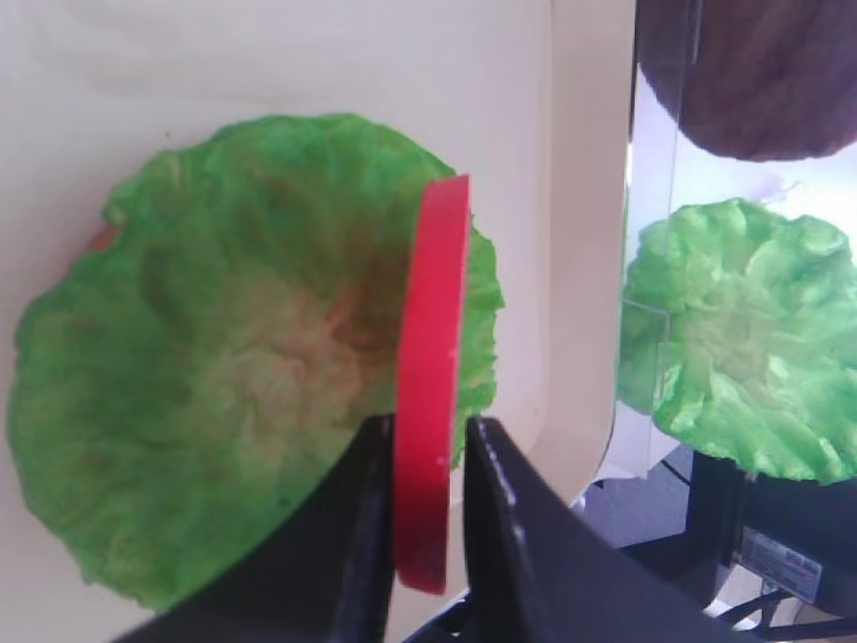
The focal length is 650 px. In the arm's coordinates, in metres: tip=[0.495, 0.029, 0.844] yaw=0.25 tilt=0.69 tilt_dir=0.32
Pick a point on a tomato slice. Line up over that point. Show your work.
Tomato slice: at (431, 403)
Spot straight below the gripper: (310, 364)
Gap right in the picture ≈ -0.017 m (as if seen from straight overhead; perspective puts the point's pixel right of the landing spot)
Gap up in the picture ≈ 0.022 m (as if seen from straight overhead; perspective puts the point's pixel below the landing spot)
Picture right, in the arm's axes = (cos(yaw), sin(yaw)) = (cos(0.25), sin(0.25)) = (0.969, 0.247)
Picture up, in the arm's axes = (-sin(yaw), cos(yaw)) = (-0.247, 0.969)
Move = gap right * picture right + gap up * picture up = -0.017 * (0.969, 0.247) + 0.022 * (-0.247, 0.969) = (-0.022, 0.017) m
Goal = tip + move = (0.495, 0.029) + (-0.022, 0.017) = (0.473, 0.046) m
Distance to move = sqrt((-0.022)^2 + 0.017^2) = 0.028 m
Lined up before moving (within 0.02 m)? 0.028 >= 0.02, so no
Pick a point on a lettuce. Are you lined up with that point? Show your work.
Lettuce: at (229, 389)
Spot straight below the gripper: (310, 364)
Gap right in the picture ≈ -0.020 m
Gap up in the picture ≈ 0.000 m
Picture right, in the arm's axes = (cos(yaw), sin(yaw)) = (cos(0.25), sin(0.25)) = (0.969, 0.247)
Picture up, in the arm's axes = (-sin(yaw), cos(yaw)) = (-0.247, 0.969)
Move = gap right * picture right + gap up * picture up = -0.020 * (0.969, 0.247) + 0.000 * (-0.247, 0.969) = (-0.019, -0.005) m
Goal = tip + move = (0.495, 0.029) + (-0.019, -0.005) = (0.476, 0.024) m
Distance to move = sqrt((-0.019)^2 + (-0.005)^2) = 0.01965 m
Lined up (within 0.02 m)? 0.01965 < 0.02, so yes
